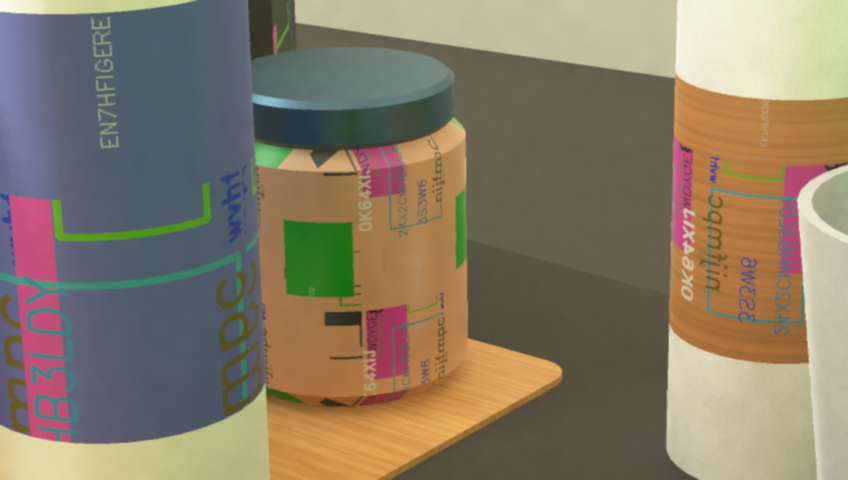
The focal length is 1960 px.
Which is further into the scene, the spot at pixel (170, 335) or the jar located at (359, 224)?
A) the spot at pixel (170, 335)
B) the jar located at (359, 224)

B) the jar located at (359, 224)

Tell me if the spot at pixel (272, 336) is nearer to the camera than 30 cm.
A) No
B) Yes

A) No

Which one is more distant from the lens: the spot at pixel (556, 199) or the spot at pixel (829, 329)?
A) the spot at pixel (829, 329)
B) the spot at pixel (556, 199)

B) the spot at pixel (556, 199)

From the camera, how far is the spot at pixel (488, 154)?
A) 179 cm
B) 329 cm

B) 329 cm

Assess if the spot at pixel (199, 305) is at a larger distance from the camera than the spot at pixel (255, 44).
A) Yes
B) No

B) No

